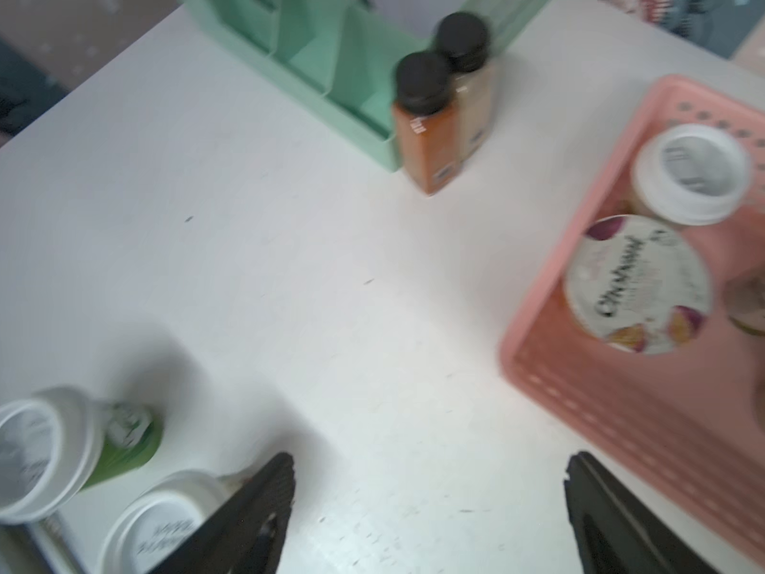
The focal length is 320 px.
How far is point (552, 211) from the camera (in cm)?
30.7
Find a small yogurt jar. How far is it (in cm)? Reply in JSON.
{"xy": [166, 515], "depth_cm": 18.4}
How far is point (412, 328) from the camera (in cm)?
28.0
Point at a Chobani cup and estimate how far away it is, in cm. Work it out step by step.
Position in the image: (637, 292)
Opposite edges: (607, 343), (672, 229)
Span in the image = sqrt((672 - 607)^2 + (343 - 229)^2) = 131 px
Real span ≈ 9.5 cm
Distance = focal length * real span / span in the image = 320 * 9.5 / 131 = 23.2 cm
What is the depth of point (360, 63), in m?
0.310
